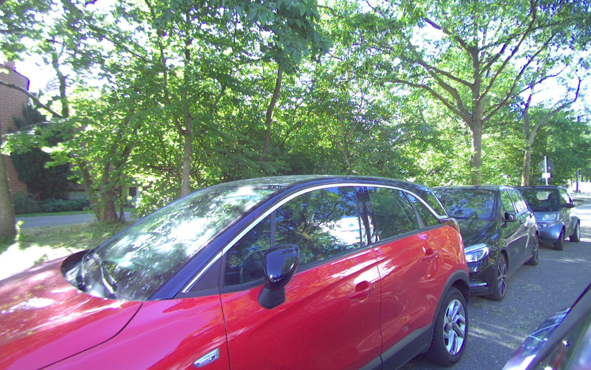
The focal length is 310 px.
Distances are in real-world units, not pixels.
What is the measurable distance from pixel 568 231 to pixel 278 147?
7972mm

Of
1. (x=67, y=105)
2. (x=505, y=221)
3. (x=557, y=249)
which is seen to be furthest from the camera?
(x=67, y=105)

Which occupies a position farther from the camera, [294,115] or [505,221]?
[294,115]

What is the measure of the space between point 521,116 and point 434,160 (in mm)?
17906

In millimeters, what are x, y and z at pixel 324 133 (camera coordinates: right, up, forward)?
(1172, 1991, 12565)

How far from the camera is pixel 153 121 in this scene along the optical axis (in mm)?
9125

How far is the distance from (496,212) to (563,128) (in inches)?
1081

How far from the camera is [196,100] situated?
4963mm

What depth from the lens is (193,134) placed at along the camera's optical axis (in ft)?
20.2

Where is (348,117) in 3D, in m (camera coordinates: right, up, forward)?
(1.81, 2.22, 10.64)

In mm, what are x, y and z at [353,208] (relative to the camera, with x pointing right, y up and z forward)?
(731, -287, 3914)

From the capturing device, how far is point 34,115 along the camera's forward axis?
47.0 ft

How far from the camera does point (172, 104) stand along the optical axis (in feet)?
15.6

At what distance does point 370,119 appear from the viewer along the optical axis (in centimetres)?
1056

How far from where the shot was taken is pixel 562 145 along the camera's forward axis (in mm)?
27067

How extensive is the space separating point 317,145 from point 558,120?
24.1m

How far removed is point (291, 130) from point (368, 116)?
326cm

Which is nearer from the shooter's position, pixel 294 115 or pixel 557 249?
pixel 557 249

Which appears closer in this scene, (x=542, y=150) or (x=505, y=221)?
(x=505, y=221)

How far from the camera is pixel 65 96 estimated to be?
31.8 feet

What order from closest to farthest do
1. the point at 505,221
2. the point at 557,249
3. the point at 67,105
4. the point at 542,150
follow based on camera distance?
the point at 505,221 < the point at 557,249 < the point at 67,105 < the point at 542,150

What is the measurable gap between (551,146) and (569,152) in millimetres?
7307

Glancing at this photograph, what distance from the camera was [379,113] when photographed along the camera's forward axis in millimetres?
9943
